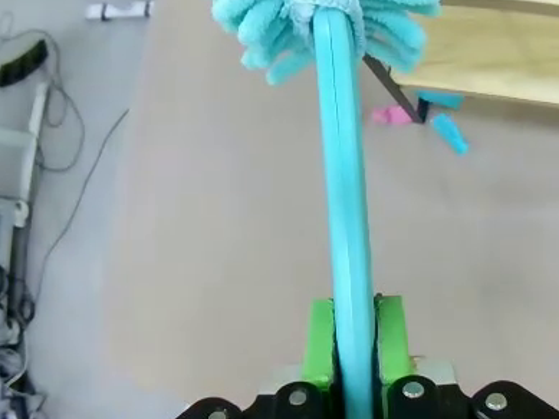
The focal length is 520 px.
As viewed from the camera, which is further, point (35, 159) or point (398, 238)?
point (35, 159)

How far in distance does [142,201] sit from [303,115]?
0.824 feet

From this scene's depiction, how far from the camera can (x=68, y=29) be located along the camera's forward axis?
206.3cm

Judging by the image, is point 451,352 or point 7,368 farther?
point 7,368

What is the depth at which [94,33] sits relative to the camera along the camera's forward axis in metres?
1.986

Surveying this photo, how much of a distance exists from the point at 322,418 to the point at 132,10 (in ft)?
6.674

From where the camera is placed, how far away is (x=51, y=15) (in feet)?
6.978

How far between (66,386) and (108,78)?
1.252 metres

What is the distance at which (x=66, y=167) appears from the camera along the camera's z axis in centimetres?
198.9

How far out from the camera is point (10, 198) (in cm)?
199.3

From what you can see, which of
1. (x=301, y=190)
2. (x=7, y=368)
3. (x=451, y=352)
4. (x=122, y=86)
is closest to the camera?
(x=451, y=352)

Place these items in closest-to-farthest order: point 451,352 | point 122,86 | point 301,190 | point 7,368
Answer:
point 451,352, point 301,190, point 122,86, point 7,368

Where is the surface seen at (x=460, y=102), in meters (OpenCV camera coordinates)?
(0.194, -0.115, 0.528)

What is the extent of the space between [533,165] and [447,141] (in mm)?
97

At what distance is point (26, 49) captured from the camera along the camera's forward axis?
85.43 inches

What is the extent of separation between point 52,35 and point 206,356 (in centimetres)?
198.3

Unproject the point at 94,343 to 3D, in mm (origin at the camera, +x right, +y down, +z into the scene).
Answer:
(-720, 517, 1886)

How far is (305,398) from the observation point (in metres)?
0.104

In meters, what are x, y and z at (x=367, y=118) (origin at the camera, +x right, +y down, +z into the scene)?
(0.097, -0.102, 0.570)

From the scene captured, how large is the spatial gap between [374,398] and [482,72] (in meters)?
0.318

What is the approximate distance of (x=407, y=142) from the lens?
0.550m

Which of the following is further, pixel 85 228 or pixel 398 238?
pixel 85 228

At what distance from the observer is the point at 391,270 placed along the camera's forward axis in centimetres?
55.2
